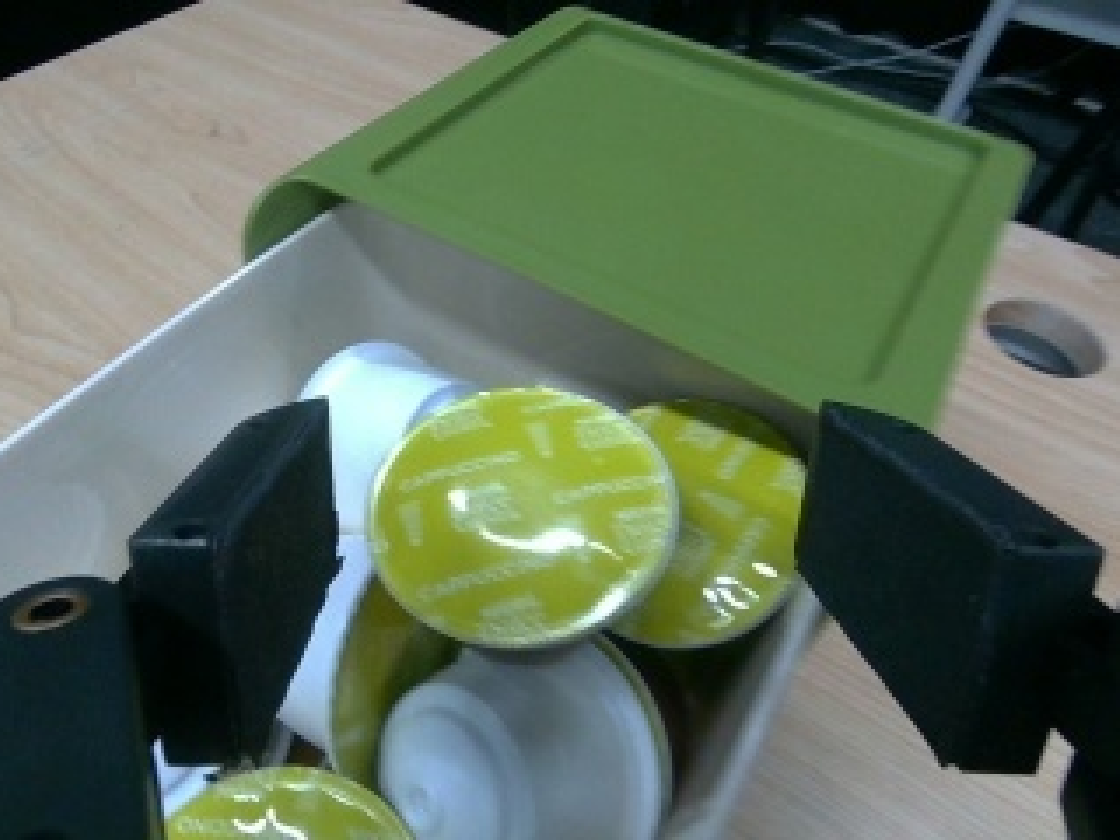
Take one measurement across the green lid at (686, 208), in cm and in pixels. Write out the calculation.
True size: about 13.6 cm
Edges: (380, 120), (975, 291)
Apparent size = sqrt((975 - 380)^2 + (291 - 120)^2) = 619 px
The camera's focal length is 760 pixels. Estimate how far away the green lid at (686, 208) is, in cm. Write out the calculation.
Distance = focal length * true size / apparent size = 760 * 13.6 / 619 = 16.7 cm
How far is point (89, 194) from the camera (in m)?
0.38
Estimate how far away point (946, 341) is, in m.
0.14
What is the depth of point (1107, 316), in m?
0.34
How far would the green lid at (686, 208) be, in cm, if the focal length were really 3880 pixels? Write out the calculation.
Distance = focal length * true size / apparent size = 3880 * 13.6 / 619 = 85.2 cm
